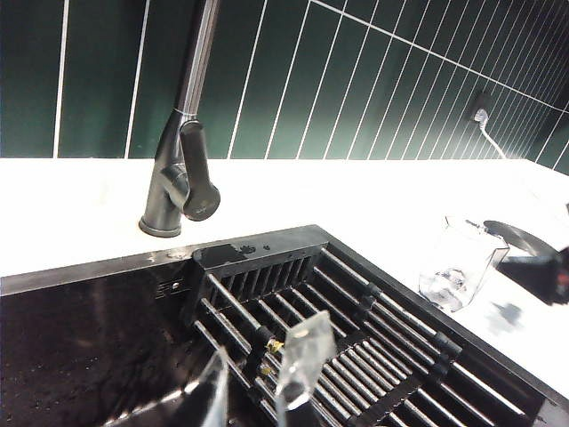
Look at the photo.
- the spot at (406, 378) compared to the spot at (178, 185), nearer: the spot at (178, 185)
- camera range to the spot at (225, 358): 41.7 centimetres
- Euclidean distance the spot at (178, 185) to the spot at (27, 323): 17.3 centimetres
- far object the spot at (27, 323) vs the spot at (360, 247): the spot at (360, 247)
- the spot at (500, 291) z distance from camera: 61.4 centimetres
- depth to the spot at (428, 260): 53.5 centimetres
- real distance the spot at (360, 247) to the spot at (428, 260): 10.3 centimetres
